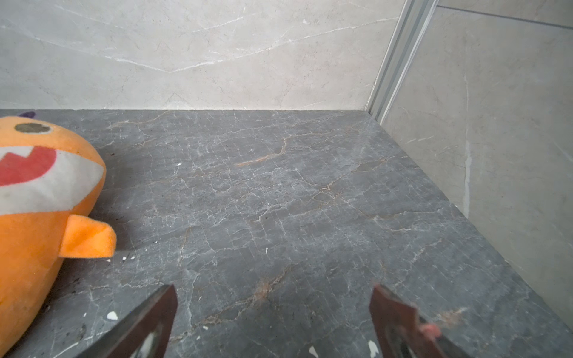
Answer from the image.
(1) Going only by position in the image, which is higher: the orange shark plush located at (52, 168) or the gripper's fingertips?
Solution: the orange shark plush located at (52, 168)
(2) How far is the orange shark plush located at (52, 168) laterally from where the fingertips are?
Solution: left by 183 millimetres
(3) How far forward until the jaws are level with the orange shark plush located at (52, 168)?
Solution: 85 millimetres
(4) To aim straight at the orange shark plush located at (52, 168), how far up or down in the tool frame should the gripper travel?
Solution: up by 23 millimetres
